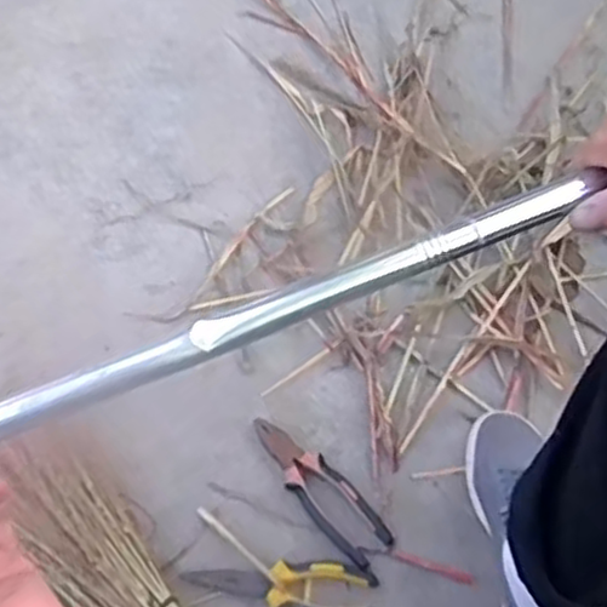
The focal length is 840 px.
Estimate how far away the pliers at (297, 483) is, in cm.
94.4
